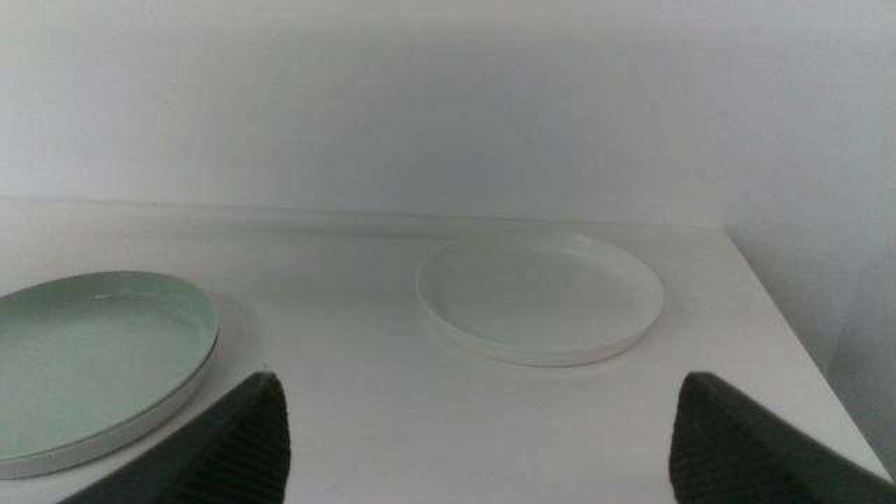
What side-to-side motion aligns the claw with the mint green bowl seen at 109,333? Left: 24.3 centimeters
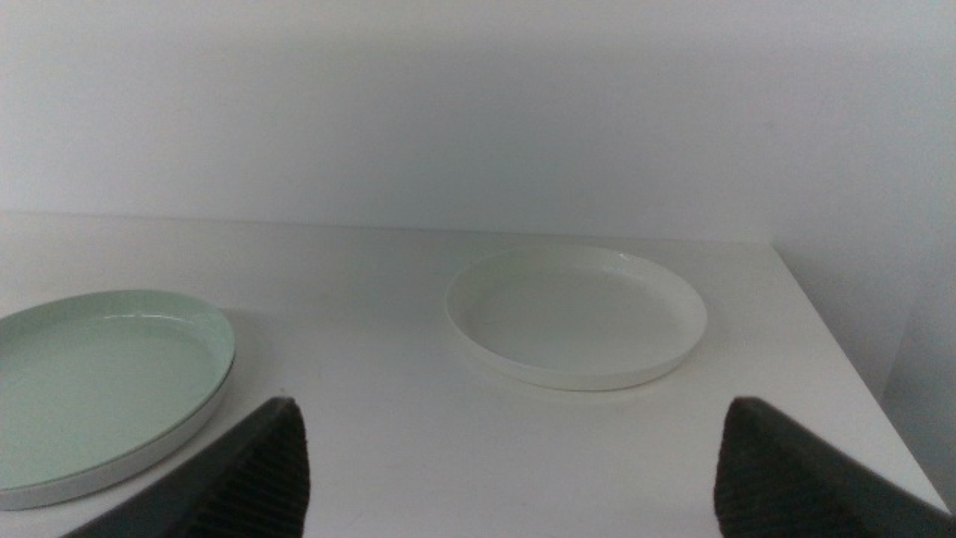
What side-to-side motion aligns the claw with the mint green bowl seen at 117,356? Left: 24.2 centimeters
